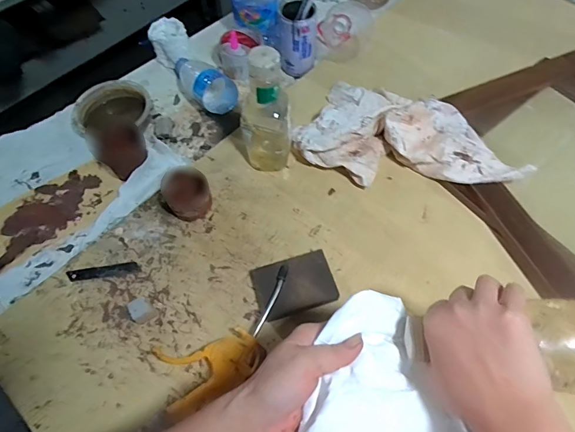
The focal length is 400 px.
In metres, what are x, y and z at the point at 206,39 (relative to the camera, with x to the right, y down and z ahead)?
(-0.163, -0.353, 0.806)

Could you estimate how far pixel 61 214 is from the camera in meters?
0.634

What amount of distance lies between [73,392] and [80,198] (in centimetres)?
29.2

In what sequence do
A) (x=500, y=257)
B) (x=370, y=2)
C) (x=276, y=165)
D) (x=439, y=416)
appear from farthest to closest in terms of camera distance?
(x=370, y=2)
(x=276, y=165)
(x=500, y=257)
(x=439, y=416)

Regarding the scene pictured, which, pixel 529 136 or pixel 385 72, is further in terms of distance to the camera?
pixel 385 72

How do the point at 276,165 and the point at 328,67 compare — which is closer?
the point at 276,165

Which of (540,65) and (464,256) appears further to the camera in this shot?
(540,65)

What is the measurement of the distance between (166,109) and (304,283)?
431 mm

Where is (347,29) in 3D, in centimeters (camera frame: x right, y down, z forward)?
(12.4, -38.3, 82.8)

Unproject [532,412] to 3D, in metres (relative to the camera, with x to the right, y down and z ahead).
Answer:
(0.158, 0.127, 0.261)

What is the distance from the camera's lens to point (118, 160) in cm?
63.0

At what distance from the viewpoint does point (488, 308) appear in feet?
1.002

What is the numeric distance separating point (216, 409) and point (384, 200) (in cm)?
40.9

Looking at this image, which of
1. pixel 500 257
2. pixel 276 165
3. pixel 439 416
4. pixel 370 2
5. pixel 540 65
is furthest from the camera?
pixel 370 2

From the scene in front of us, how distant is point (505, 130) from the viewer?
67.9 cm

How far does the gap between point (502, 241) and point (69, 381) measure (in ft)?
2.008

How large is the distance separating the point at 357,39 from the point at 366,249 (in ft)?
1.427

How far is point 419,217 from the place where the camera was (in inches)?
24.21

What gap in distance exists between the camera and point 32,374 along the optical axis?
20.09 inches

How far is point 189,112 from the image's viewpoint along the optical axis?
73.9cm

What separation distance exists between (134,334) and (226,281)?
0.450 feet

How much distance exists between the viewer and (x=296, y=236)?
1.947 feet

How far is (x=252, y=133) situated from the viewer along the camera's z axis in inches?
23.78
